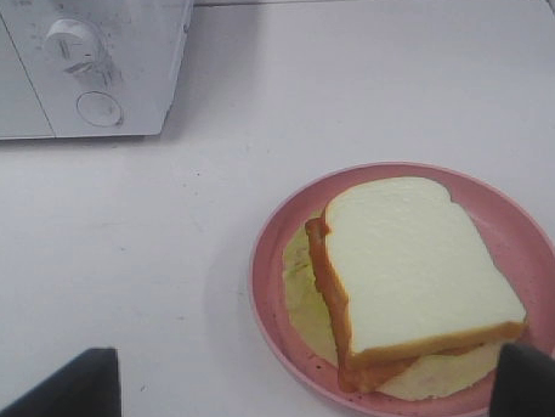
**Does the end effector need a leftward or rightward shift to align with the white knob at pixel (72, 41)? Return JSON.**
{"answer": "left"}

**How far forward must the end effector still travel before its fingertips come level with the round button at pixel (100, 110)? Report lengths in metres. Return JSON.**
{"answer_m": 0.409}

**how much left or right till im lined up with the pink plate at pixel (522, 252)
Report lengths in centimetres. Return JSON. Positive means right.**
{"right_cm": 16.0}

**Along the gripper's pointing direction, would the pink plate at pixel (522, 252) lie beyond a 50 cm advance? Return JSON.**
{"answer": false}

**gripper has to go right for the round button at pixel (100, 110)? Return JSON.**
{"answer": false}

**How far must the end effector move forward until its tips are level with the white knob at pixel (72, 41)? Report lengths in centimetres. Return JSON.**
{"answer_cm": 36.0}

